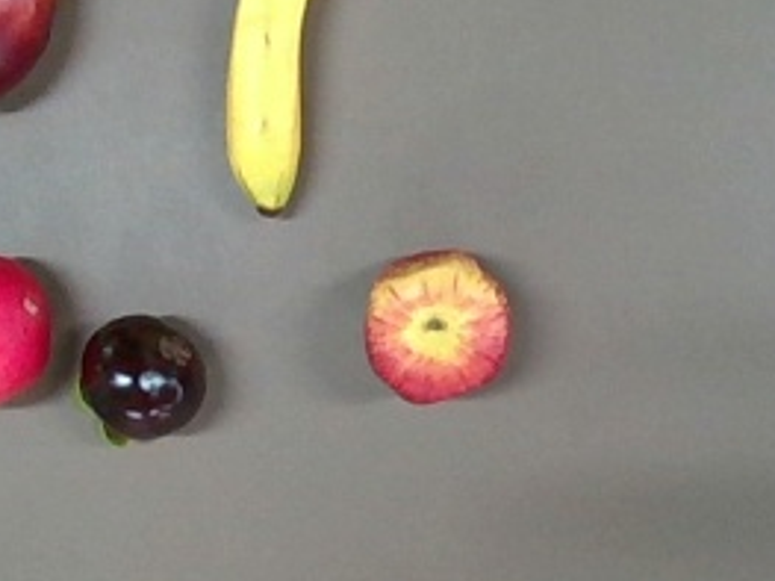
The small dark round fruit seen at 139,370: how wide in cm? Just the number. 5.8
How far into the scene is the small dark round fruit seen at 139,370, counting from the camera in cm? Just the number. 53.4
